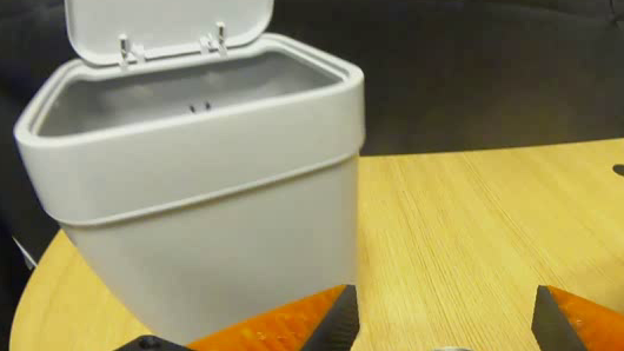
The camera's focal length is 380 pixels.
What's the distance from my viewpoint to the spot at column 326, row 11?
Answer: 507 mm
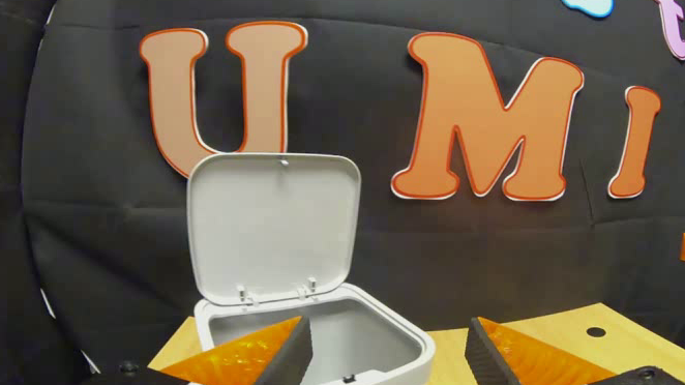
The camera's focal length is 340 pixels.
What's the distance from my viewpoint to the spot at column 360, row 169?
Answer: 575 mm
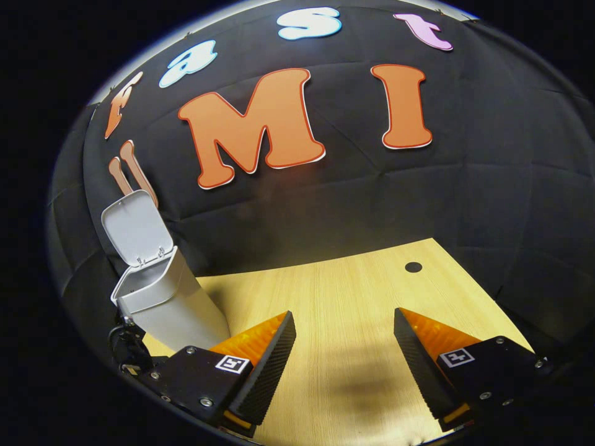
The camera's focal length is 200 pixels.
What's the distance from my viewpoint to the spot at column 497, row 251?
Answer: 541 mm
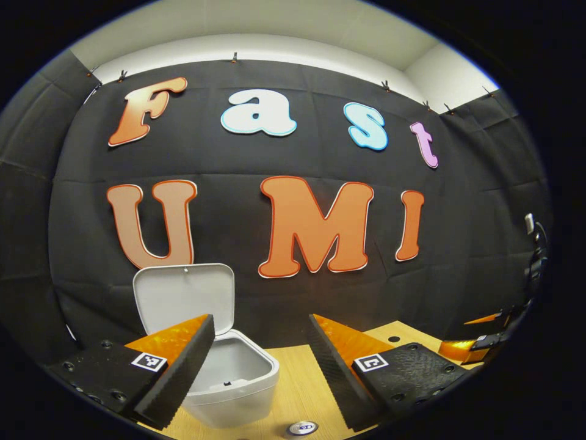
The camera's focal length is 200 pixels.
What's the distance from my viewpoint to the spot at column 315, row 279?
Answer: 606 mm
